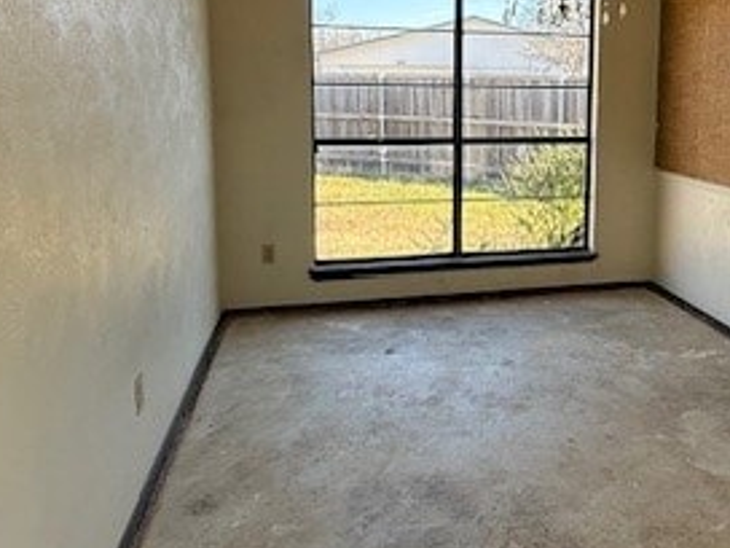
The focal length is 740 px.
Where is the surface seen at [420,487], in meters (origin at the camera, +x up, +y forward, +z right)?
(-0.74, 2.77, 0.22)

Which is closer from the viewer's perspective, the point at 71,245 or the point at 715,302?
the point at 71,245

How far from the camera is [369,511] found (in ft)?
8.73

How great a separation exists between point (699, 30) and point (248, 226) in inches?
119

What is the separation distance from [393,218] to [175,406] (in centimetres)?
206

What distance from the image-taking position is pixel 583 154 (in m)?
4.88

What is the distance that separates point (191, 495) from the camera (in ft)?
9.35

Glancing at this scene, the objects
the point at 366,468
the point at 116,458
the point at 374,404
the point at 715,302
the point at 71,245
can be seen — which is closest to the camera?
the point at 71,245

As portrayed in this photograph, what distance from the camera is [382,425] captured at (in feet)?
10.7

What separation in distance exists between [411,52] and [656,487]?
3.12 meters

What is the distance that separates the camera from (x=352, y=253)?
16.2 ft

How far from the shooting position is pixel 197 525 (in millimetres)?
2679

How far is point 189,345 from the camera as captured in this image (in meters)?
3.63

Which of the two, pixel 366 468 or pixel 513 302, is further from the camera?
pixel 513 302

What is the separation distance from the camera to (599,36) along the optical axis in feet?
15.0

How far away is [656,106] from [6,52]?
4.13 metres

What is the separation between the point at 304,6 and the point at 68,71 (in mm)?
2720

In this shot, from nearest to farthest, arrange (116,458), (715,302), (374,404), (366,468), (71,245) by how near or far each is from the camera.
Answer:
(71,245) < (116,458) < (366,468) < (374,404) < (715,302)

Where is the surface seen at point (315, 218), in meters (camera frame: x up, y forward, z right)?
(0.37, 4.81, -0.27)

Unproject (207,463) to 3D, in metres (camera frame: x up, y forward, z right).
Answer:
(-0.68, 3.06, -0.54)

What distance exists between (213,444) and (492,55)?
292 cm

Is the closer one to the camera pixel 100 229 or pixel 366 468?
pixel 100 229

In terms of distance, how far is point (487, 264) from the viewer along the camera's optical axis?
16.0 feet
